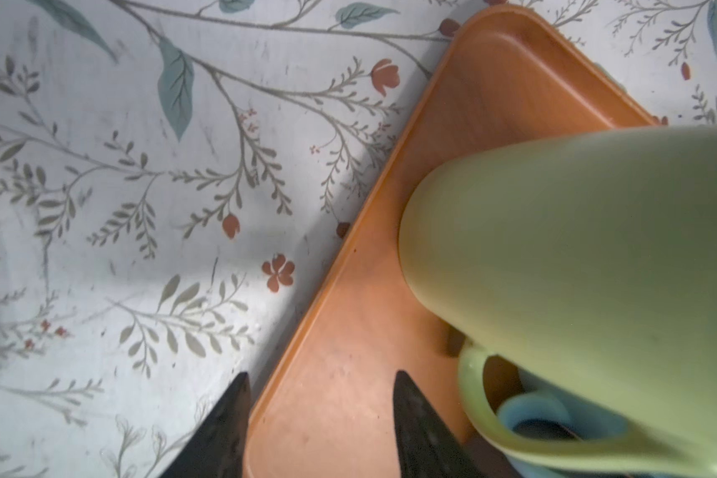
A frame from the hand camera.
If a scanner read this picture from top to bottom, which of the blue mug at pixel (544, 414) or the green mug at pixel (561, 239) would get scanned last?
The blue mug.
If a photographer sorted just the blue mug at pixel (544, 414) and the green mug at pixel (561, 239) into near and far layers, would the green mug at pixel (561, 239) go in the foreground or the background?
The foreground.
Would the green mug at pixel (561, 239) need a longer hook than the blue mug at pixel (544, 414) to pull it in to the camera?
No.
